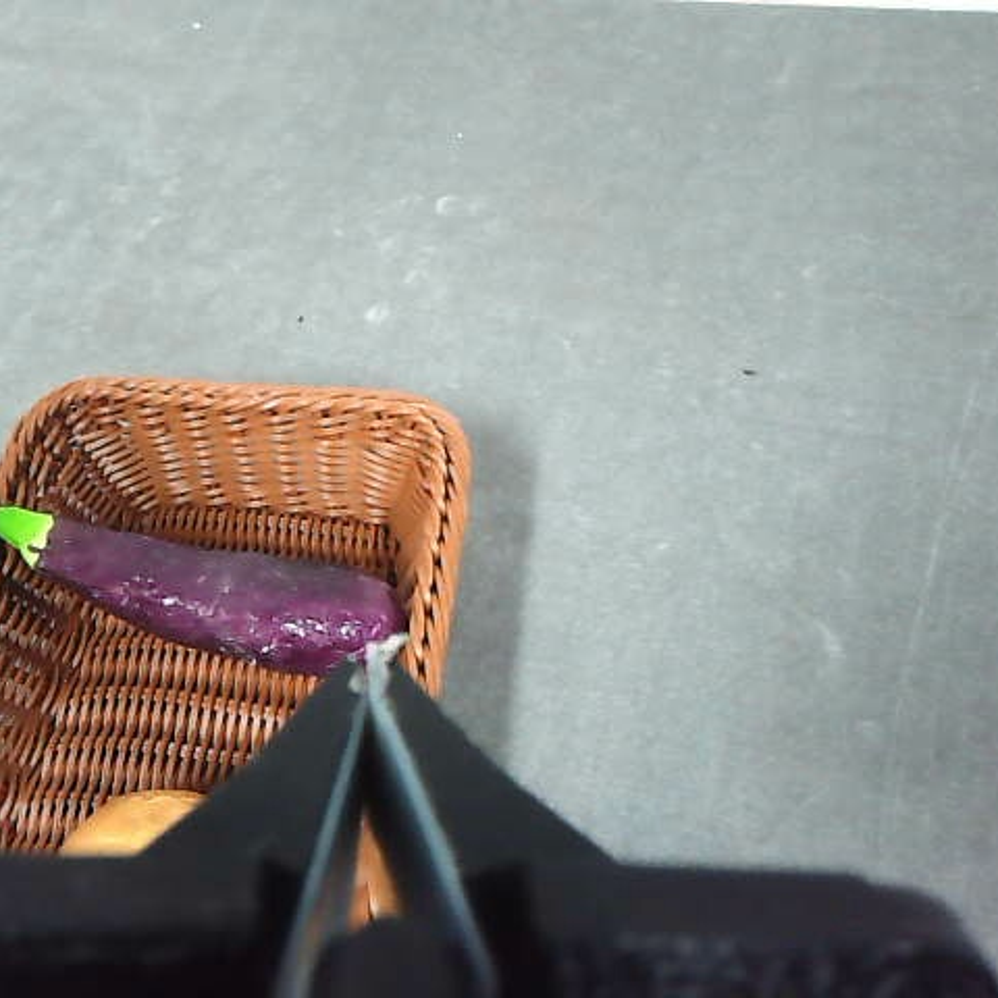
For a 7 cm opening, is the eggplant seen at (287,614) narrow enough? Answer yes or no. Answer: yes
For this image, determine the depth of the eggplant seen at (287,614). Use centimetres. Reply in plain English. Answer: Measured from the camera, the eggplant seen at (287,614) is 32.5 cm away.
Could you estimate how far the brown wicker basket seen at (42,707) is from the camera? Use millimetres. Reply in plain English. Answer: Relative to the camera, the brown wicker basket seen at (42,707) sits at a depth of 373 mm.
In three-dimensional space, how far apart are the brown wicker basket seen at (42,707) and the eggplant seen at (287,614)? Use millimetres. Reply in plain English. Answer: The distance from the brown wicker basket seen at (42,707) to the eggplant seen at (287,614) is 120 mm.
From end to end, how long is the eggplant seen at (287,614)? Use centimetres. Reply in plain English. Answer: In real life, the eggplant seen at (287,614) is about 14.0 cm long.
